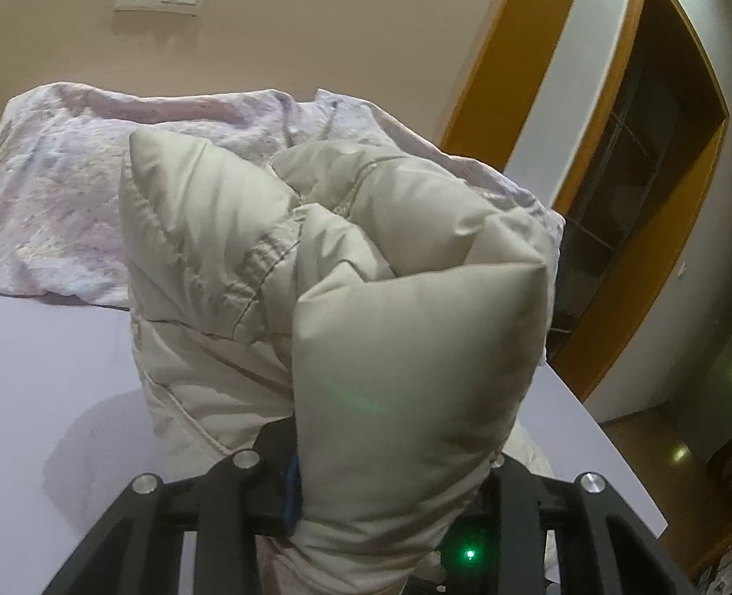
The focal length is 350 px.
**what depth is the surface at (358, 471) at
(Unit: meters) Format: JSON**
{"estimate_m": 0.07}

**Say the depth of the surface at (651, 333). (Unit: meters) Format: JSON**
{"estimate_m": 1.42}

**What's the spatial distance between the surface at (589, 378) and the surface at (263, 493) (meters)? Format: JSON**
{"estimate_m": 1.88}

